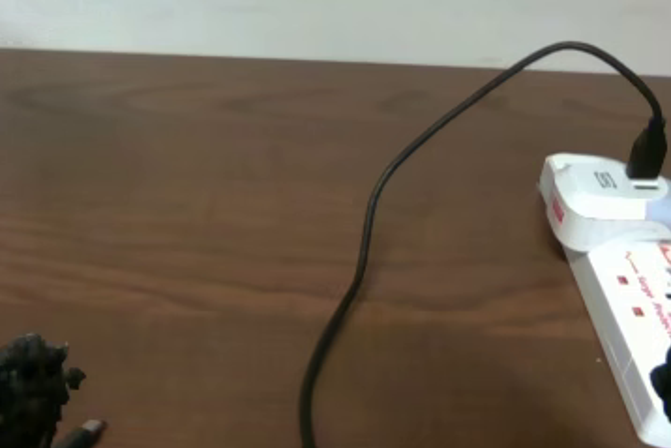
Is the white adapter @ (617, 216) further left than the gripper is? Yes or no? no
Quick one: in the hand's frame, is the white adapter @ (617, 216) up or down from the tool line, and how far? 94 millimeters down
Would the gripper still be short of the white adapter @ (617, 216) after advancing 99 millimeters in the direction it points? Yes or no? yes
